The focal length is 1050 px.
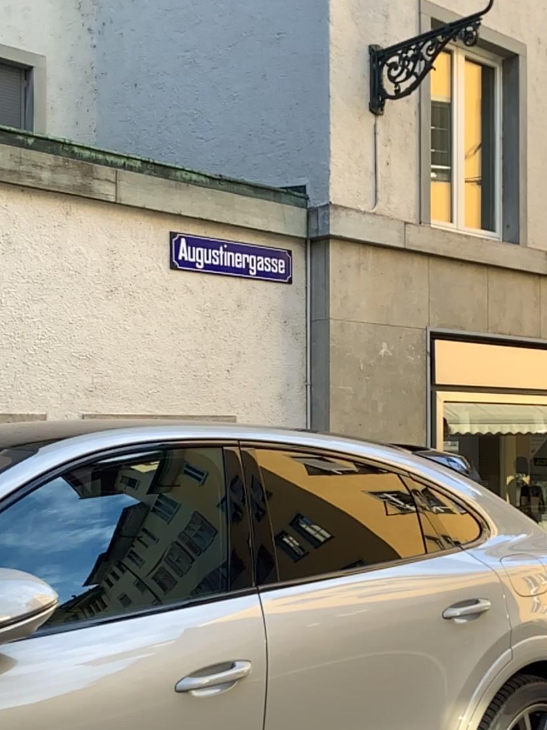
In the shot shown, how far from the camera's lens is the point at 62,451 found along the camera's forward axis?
2.71 metres

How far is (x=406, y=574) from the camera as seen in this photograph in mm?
3230

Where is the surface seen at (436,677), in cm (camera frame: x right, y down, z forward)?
(50, 97, 320)

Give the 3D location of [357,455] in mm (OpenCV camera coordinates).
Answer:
(273, 297, 3391)

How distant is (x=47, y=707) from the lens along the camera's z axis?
230 centimetres

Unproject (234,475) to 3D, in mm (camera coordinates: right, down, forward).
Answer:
(-111, 318, 3010)

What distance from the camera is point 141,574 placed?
3.08m

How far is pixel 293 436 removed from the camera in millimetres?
3193

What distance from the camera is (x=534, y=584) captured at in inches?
141

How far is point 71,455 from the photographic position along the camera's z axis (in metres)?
2.71

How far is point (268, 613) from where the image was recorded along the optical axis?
279 centimetres

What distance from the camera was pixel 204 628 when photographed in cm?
264
